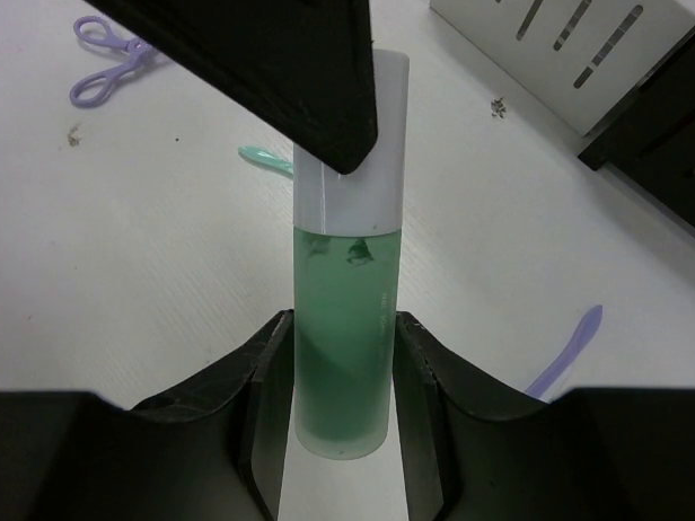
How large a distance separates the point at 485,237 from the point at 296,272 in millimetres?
251

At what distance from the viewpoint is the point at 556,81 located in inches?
14.06

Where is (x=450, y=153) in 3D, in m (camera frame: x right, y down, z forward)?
(0.085, -0.088, 0.368)

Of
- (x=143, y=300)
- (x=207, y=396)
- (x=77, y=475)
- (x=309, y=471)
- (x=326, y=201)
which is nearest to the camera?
(x=77, y=475)

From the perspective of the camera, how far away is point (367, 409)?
13.4cm

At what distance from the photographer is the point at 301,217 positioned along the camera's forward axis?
0.119m

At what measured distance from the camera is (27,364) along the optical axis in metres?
0.301

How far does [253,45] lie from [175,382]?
273 mm

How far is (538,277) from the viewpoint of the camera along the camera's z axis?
0.339 meters

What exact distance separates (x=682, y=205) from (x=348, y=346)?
33.4 cm

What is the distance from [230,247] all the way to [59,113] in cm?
19.0

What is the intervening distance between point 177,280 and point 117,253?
0.051 meters

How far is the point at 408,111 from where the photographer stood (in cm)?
38.0

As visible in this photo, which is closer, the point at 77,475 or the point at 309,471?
the point at 77,475

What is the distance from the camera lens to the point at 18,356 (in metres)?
0.302

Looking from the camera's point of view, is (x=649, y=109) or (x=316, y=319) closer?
(x=316, y=319)

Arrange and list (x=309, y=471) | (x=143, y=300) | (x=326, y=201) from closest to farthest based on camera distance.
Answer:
(x=326, y=201) < (x=309, y=471) < (x=143, y=300)

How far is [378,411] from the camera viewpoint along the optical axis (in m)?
0.139

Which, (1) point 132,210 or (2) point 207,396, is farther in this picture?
(1) point 132,210

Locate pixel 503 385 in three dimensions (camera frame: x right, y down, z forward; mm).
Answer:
(30, 24, 85)

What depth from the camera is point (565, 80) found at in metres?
0.350

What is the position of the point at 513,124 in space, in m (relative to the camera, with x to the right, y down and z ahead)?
(0.143, -0.116, 0.380)

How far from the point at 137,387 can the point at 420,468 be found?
0.879ft
